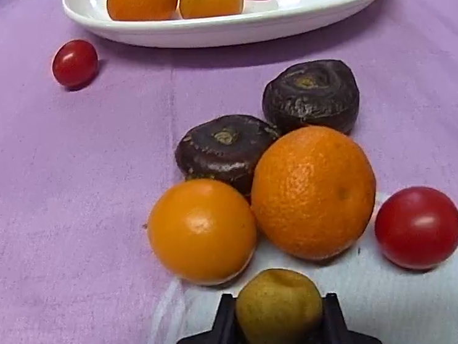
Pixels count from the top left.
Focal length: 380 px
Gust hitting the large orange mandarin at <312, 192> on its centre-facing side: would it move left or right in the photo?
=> right
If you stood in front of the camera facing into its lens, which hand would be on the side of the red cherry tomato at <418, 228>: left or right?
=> left
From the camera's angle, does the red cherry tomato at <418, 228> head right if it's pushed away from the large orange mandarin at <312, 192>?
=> yes
